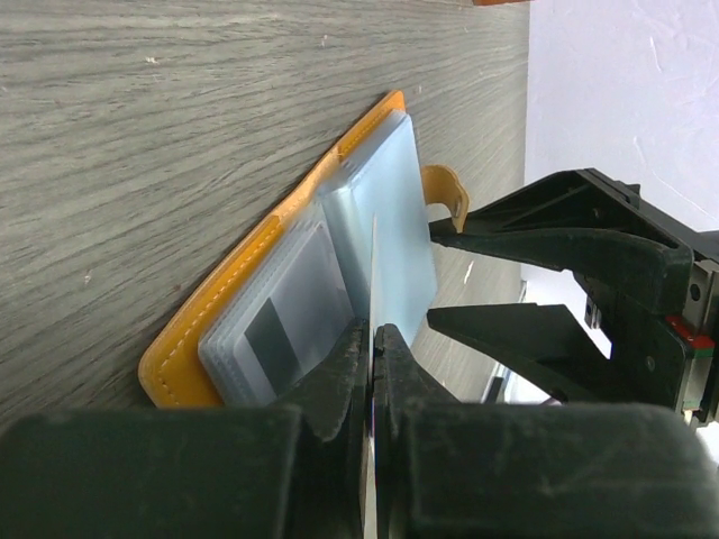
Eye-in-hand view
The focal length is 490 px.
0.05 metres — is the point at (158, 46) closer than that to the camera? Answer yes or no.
no
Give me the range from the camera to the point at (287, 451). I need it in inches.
1.3
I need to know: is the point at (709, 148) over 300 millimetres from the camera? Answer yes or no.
yes
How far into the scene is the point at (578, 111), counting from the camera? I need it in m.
0.559
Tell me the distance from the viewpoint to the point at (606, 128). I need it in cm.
55.5
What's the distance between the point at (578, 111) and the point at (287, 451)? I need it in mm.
620
